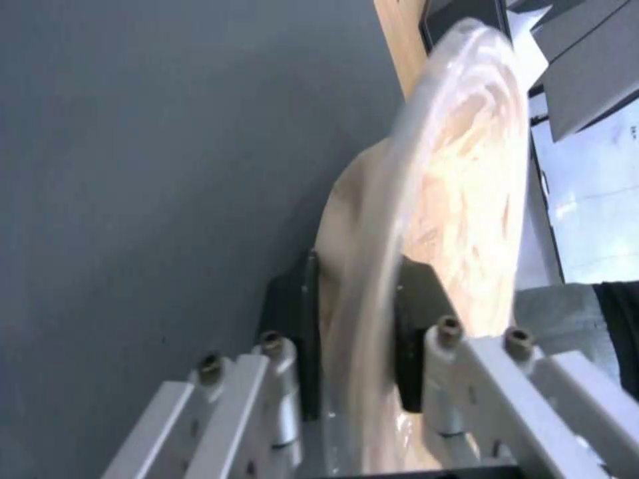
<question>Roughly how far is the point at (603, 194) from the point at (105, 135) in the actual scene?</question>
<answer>around 2.971 meters</answer>
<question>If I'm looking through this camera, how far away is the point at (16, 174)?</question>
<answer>around 0.082 meters</answer>
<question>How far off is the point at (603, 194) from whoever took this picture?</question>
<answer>around 2.237 meters</answer>
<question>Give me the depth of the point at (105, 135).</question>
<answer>around 0.100 meters</answer>
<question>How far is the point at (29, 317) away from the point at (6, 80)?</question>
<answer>around 0.047 meters</answer>
